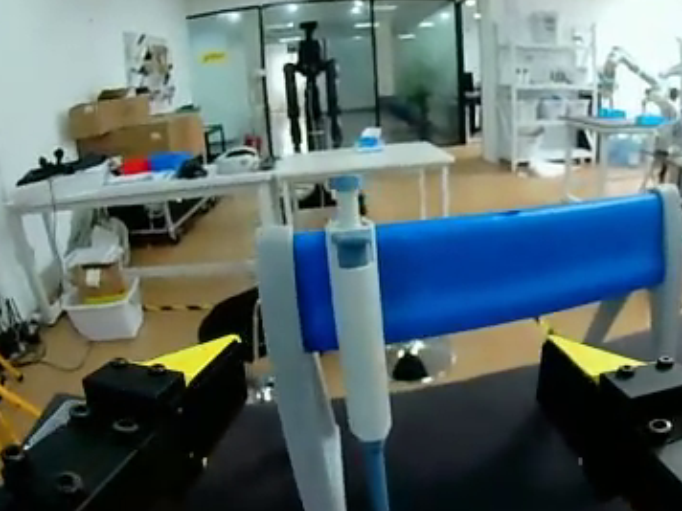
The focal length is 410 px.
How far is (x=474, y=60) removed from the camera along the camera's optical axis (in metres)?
5.213

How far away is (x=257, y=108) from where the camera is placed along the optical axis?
5557 mm

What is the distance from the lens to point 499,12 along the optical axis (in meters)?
3.791

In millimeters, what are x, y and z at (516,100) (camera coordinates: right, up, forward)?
(1885, 1651, 3876)

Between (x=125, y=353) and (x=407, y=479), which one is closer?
(x=407, y=479)

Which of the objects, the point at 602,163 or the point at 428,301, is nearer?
the point at 428,301

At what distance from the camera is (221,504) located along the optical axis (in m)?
0.332

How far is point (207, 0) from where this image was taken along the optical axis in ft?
15.999

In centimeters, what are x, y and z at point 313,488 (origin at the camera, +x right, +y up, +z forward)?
(-2.3, -16.1, 24.7)

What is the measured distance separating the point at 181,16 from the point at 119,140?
327.3 cm

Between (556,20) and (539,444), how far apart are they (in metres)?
4.805

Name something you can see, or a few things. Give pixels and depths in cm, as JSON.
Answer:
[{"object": "pipette", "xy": [355, 349], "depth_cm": 20.7}, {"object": "blue stand", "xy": [495, 263], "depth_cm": 23.0}]

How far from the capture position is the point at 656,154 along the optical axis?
1544 millimetres

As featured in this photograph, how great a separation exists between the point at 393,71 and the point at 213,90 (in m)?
2.668

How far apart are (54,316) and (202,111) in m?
4.308

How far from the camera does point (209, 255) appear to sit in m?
2.808

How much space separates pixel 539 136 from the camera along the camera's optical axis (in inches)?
159.88

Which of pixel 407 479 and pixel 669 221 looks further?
pixel 407 479
